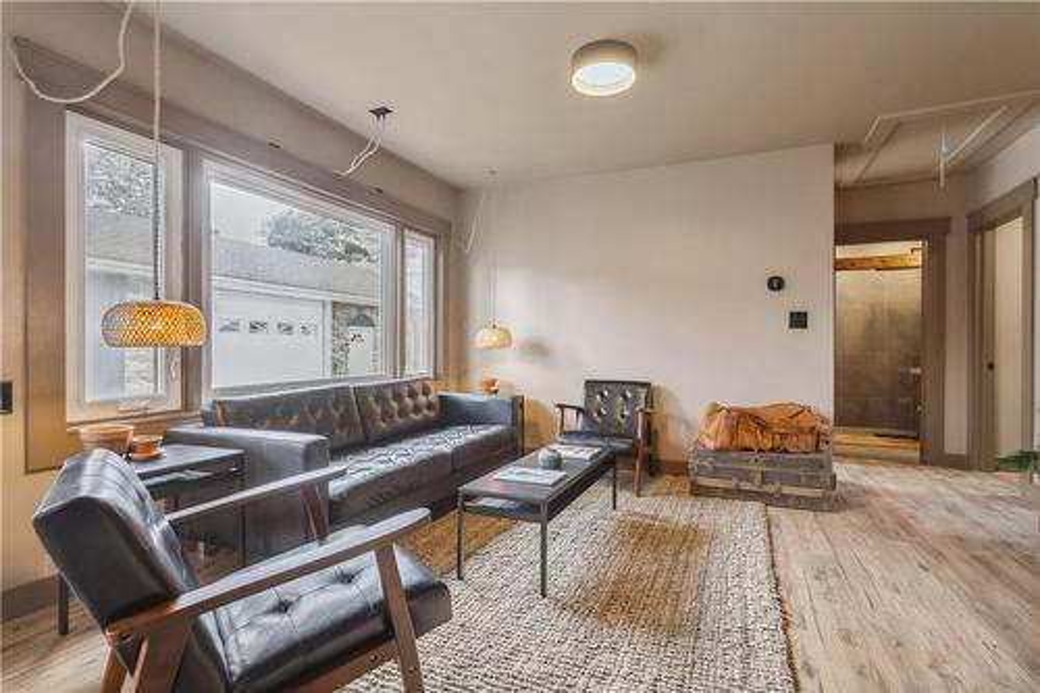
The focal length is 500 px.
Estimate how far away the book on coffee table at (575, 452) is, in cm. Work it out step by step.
Edges: (549, 448), (600, 451)
Real size ≈ 31.3 cm
Size in pixels = √((600 − 549)² + (451 − 448)²) = 51 px
Distance = focal length × real size / size in pixels = 500 × 31.3 / 51 = 306.9 cm
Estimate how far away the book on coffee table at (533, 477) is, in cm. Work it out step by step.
Edges: (495, 472), (563, 478)
Real size ≈ 34.9 cm
Size in pixels = √((563 − 495)² + (478 − 472)²) = 68 px
Distance = focal length × real size / size in pixels = 500 × 34.9 / 68 = 256.6 cm
